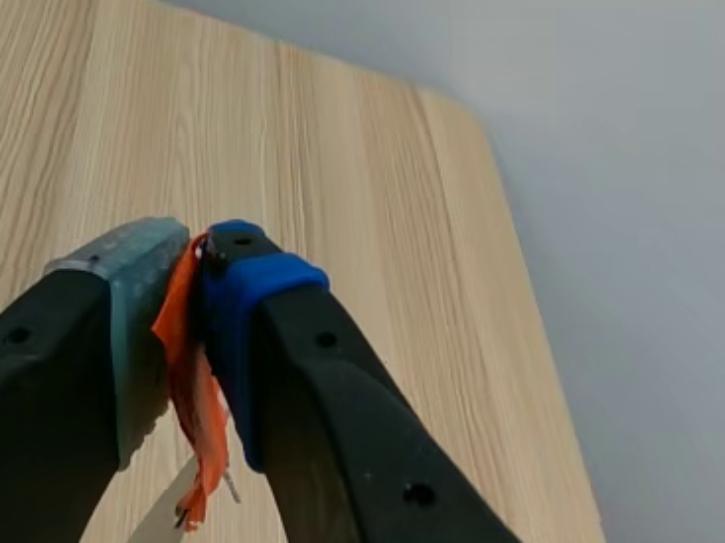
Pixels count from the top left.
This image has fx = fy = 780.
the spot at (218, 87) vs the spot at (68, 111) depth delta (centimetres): 9.3
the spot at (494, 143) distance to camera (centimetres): 81.0
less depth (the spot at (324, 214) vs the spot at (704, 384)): spot at (324, 214)
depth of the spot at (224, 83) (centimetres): 63.8
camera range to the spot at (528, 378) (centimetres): 61.8
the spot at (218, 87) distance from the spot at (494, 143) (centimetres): 31.2
